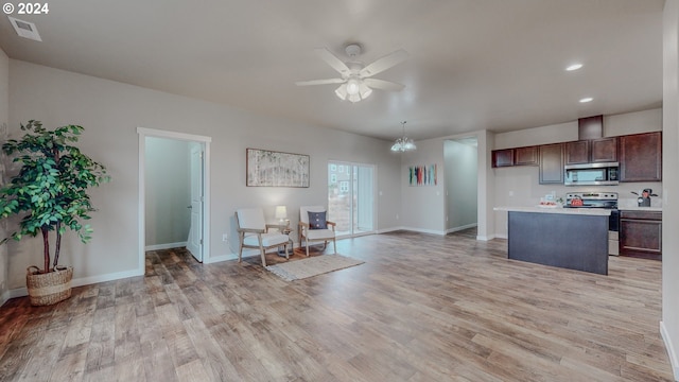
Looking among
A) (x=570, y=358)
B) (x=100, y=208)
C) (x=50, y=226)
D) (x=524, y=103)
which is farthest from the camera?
(x=524, y=103)

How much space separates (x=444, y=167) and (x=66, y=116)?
7.34 metres

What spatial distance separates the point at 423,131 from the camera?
6504mm

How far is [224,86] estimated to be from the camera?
378 centimetres

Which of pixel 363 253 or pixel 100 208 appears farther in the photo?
pixel 363 253

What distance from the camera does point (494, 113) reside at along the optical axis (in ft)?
16.5

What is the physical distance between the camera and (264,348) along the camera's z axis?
2084 millimetres

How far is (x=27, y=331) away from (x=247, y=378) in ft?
7.20

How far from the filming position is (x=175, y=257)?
4.80 m

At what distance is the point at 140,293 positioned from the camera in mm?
3154

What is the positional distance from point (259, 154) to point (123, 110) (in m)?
2.04

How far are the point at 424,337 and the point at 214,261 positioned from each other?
3600 mm

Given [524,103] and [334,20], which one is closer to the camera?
[334,20]

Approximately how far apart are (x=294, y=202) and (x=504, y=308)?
4009 mm

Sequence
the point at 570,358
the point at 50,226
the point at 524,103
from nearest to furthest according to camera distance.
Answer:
the point at 570,358 < the point at 50,226 < the point at 524,103

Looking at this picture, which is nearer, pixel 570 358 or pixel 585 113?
pixel 570 358

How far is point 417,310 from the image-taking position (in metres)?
2.73

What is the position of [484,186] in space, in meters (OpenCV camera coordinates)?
(3.53, -0.12, 6.50)

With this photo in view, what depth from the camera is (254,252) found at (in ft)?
16.6

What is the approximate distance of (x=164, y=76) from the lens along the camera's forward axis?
3.46 meters

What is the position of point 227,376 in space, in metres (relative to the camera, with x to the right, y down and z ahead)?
(-0.75, 1.24, 1.78)

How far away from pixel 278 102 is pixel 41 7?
2.63m

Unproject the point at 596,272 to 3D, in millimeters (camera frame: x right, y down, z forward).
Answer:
(3694, 1165, 3826)
